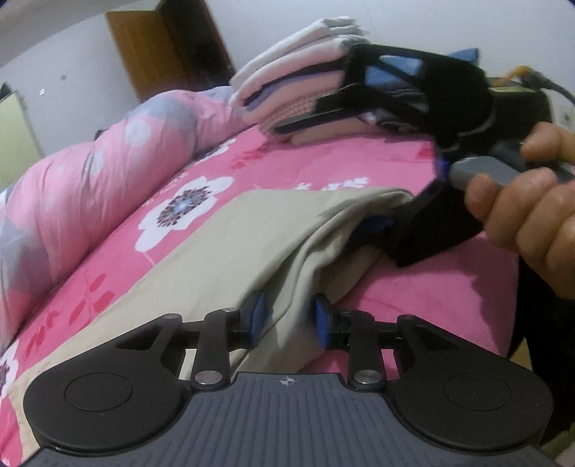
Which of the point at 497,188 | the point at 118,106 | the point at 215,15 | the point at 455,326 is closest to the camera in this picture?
the point at 497,188

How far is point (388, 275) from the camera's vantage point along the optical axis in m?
0.184

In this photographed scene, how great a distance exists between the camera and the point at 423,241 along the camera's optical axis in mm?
169

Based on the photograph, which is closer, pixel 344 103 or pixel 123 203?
pixel 344 103

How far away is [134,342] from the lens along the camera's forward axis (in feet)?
0.250

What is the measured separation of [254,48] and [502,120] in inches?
76.16

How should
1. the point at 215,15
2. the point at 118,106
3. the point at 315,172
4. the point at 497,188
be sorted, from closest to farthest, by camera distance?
1. the point at 497,188
2. the point at 315,172
3. the point at 215,15
4. the point at 118,106

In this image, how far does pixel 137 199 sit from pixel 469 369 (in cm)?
71.4

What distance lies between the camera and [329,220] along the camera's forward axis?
146 millimetres

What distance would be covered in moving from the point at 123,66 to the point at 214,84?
0.929 metres

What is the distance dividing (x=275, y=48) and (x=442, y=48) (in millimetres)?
957

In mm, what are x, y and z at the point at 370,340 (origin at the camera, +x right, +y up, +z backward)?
(26, -33, -80)

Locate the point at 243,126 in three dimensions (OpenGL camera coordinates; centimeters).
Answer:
(-17.0, 41.2, -94.1)

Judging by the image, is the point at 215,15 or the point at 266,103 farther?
the point at 215,15

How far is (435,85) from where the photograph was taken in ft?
0.387

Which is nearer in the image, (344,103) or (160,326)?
(160,326)

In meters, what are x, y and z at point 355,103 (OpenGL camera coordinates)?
(0.037, 0.074, -0.134)

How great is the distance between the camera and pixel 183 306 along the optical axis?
0.197m

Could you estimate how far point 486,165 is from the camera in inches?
4.57

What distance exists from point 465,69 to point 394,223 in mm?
113

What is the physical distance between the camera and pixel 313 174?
1.254 ft

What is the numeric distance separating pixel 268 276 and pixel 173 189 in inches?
22.29

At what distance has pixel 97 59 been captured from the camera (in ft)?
5.143
